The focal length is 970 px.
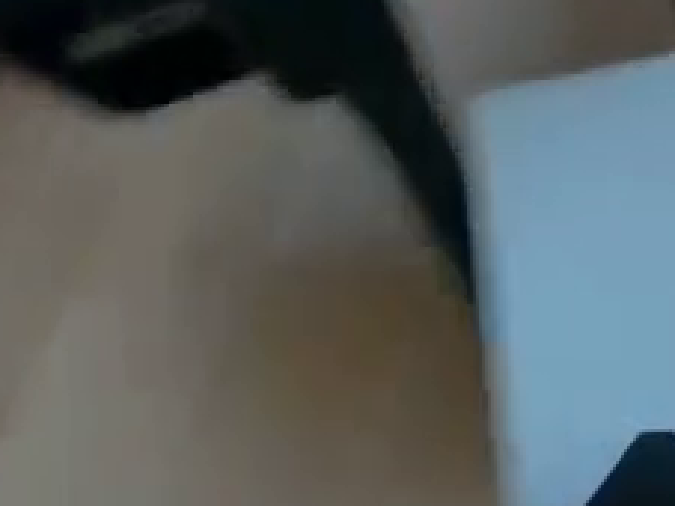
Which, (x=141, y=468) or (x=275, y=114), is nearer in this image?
(x=141, y=468)

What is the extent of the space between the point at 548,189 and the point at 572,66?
0.071 metres

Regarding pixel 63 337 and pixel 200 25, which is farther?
pixel 63 337

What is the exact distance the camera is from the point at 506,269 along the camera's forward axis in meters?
0.149

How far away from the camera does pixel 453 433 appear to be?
0.567ft

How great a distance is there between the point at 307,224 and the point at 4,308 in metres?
0.070

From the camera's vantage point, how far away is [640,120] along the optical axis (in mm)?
160

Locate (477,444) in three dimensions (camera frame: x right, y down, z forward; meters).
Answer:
(0.024, 0.033, 0.170)

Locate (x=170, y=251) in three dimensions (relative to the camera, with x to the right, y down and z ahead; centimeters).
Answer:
(-3.4, 0.0, 22.9)

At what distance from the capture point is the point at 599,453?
0.397ft

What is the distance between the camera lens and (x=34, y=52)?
17.0 centimetres

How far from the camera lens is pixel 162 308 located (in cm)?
21.9

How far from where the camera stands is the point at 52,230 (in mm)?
248

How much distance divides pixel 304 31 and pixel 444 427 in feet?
0.232

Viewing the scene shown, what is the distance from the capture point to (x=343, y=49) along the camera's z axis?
0.542ft

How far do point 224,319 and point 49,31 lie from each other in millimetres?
67

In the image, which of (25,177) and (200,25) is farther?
(25,177)

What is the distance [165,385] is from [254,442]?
2.6cm

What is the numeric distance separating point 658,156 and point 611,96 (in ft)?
0.058

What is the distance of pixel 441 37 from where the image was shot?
0.241m

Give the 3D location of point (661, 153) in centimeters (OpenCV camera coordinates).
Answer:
(5.2, -1.7, 15.4)
